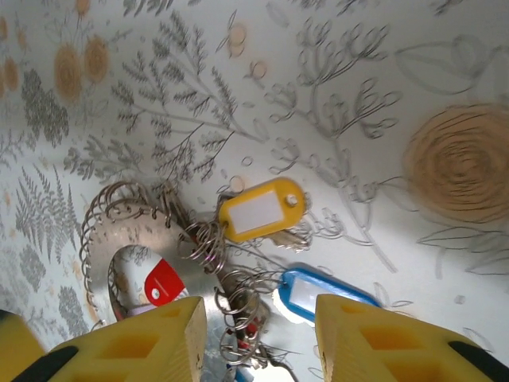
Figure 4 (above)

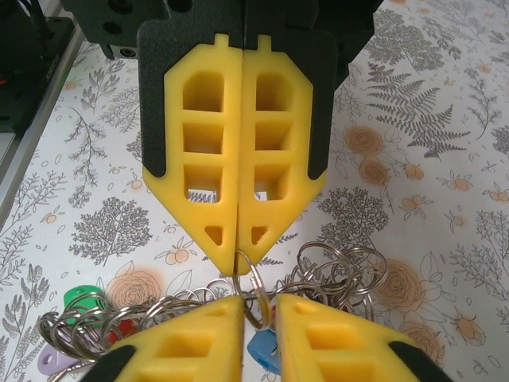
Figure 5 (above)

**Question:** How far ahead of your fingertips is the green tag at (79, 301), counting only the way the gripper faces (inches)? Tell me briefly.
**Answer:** 3.5 inches more.

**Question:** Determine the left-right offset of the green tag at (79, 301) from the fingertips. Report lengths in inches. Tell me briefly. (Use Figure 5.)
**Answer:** Best guess: 4.8 inches to the left.

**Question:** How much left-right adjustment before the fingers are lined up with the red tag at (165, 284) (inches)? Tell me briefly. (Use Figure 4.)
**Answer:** Approximately 2.2 inches to the left.

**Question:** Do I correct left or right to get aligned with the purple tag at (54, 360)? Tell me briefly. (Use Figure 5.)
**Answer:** Left.

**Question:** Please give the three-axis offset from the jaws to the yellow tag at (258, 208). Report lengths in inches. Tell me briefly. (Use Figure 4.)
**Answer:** The yellow tag at (258, 208) is 0.0 inches to the left, 0.0 inches up and 2.5 inches forward.

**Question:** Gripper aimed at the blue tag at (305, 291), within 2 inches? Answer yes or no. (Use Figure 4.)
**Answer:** Yes.

